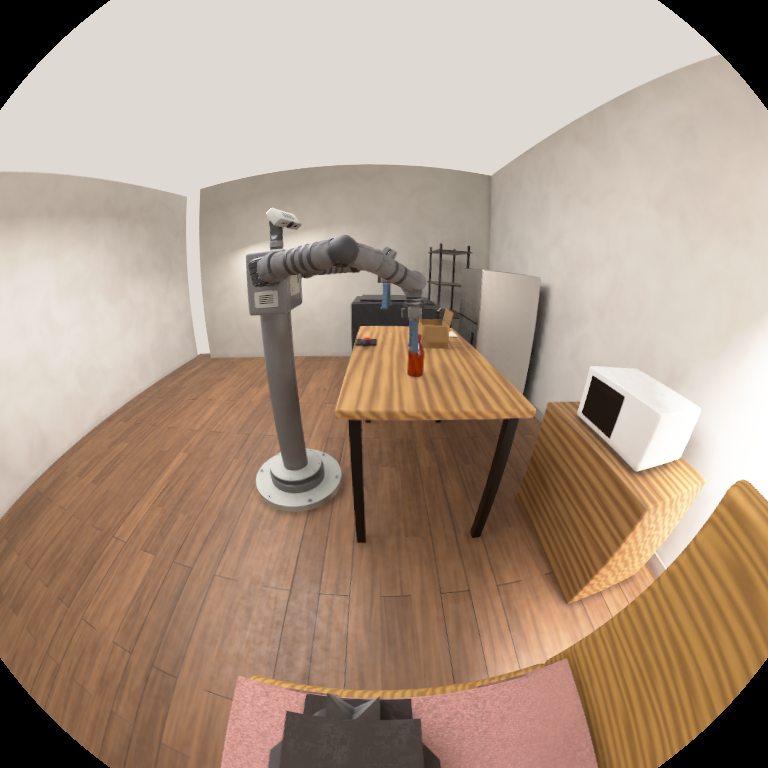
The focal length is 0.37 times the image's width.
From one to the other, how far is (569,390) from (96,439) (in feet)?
13.949

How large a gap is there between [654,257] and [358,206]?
127.81 inches

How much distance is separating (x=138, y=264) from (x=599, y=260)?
4.665 m

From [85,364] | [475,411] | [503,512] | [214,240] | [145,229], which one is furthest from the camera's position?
[214,240]

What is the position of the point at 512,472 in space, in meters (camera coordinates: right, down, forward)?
(0.861, 0.593, 1.710)

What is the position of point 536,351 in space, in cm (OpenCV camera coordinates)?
(143.4, -30.6, 240.0)

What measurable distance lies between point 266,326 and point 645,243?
82.00 inches

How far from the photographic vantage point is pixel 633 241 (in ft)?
3.475

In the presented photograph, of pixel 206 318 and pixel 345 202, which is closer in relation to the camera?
pixel 345 202

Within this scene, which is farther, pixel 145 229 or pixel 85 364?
pixel 145 229

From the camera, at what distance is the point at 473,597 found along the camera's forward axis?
0.939 meters

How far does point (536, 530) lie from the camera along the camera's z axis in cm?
120.6

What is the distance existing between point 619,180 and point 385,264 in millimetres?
1726

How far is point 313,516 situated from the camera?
4.542 feet

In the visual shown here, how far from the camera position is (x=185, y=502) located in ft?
4.368

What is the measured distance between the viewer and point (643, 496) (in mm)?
596

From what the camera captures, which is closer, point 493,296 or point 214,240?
point 493,296

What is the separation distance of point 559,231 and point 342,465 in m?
2.493

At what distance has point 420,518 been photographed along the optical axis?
139.4cm

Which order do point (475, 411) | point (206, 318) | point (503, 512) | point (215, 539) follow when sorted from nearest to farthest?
point (475, 411), point (215, 539), point (503, 512), point (206, 318)

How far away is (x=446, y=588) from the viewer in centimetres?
99.6

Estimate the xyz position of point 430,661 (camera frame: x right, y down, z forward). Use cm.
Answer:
(17.2, 102.5, 68.2)

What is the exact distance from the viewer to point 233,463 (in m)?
1.731
